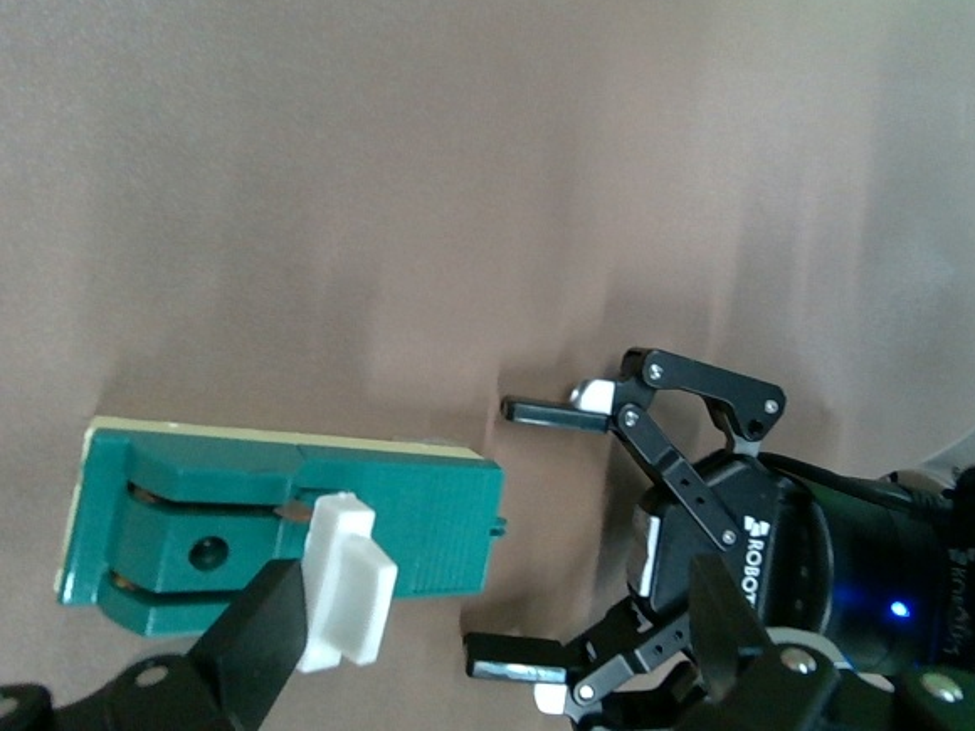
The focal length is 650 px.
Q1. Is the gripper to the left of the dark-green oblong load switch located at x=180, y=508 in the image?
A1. Nope.

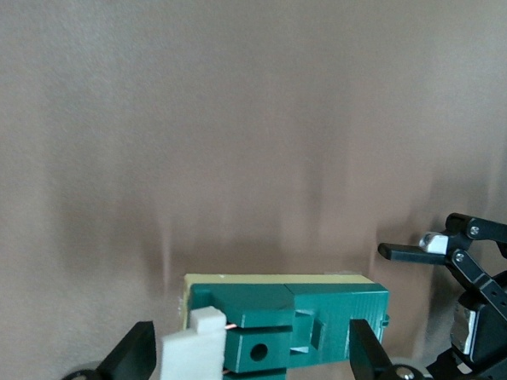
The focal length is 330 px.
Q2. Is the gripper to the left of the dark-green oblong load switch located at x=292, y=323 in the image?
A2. Yep.

